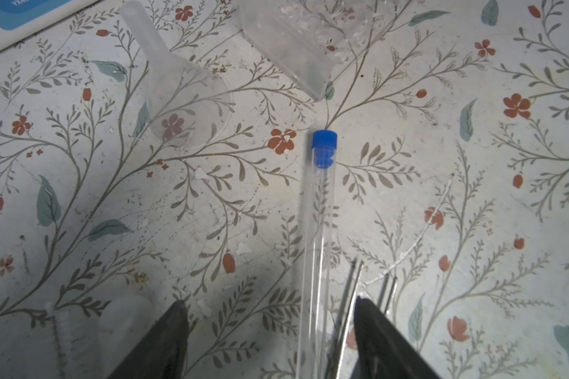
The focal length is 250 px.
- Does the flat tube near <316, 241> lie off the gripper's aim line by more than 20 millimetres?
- Yes
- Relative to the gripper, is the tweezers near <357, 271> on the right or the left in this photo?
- Right
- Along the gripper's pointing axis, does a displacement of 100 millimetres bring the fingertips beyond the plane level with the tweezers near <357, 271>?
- Yes
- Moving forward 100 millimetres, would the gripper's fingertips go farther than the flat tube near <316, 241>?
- Yes
